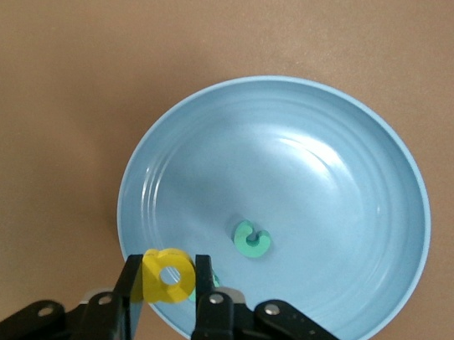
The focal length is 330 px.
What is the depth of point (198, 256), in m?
0.157
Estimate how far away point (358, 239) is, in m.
0.221
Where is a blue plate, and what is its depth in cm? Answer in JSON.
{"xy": [283, 153], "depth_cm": 22.0}
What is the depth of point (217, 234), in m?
0.237
